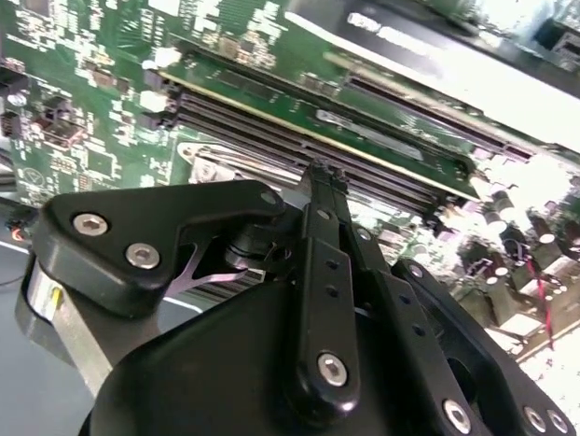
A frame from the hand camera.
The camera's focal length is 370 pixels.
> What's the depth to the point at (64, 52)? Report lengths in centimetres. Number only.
16.6
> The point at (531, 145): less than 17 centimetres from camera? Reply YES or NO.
YES.
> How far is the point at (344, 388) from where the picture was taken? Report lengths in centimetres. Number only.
6.0
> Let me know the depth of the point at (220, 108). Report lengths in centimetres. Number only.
16.8
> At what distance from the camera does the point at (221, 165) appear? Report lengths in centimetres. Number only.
18.7
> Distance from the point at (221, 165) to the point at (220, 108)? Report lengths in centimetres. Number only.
3.1
